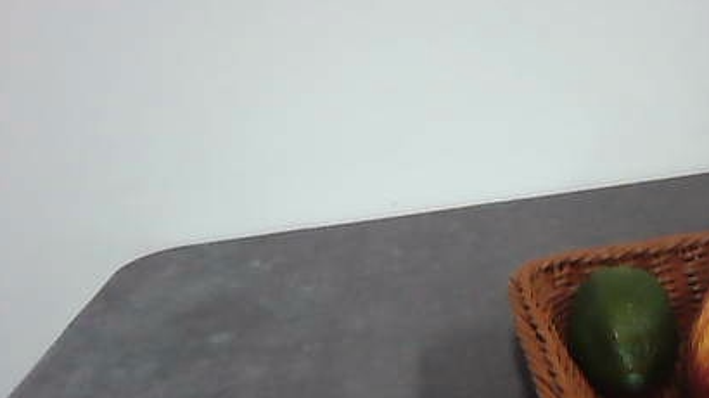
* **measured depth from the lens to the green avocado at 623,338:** 0.379 metres
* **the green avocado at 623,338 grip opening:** 0.054 metres
